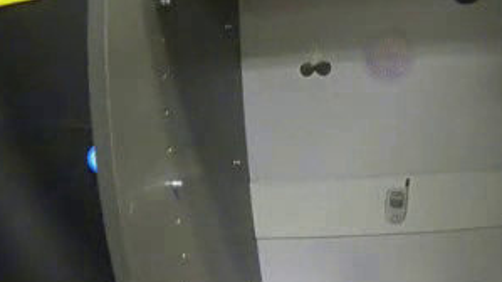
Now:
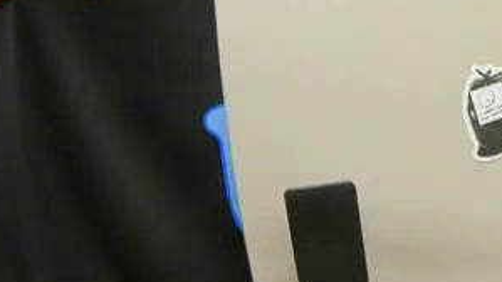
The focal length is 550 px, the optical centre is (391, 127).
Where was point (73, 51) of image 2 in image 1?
out of view
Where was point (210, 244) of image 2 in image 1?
[86, 277]
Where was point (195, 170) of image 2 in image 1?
[74, 203]
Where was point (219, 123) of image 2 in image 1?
[99, 153]
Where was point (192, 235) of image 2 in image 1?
[75, 275]
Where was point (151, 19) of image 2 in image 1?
[37, 43]
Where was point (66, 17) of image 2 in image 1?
out of view
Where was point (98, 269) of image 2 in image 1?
out of view
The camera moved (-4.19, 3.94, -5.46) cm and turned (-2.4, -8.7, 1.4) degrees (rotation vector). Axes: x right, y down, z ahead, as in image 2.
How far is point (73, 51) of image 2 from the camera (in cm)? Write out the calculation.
In image 1: out of view, so can't triangulate
Estimated depth ≈ 90.7 cm
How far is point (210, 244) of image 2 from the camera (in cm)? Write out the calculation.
In image 1: (86, 277)
Lens distortion: too large to triangulate
Estimated depth ≈ 90.7 cm
